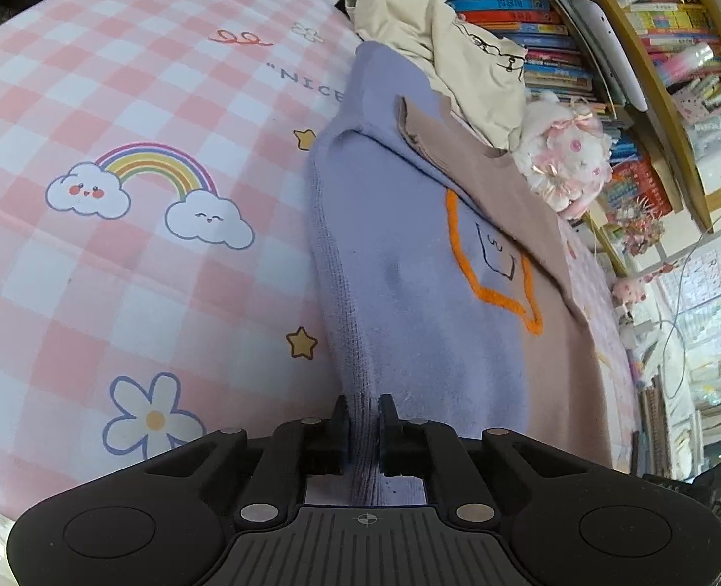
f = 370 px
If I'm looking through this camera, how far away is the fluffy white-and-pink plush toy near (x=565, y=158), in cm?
approx. 49.8 cm
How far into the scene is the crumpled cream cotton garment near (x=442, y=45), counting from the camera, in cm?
approx. 42.0 cm
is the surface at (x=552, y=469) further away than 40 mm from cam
yes
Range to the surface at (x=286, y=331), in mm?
approx. 168 mm
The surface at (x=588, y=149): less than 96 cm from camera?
yes
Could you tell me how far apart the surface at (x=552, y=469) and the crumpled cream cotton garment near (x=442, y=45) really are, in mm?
approx. 526 mm
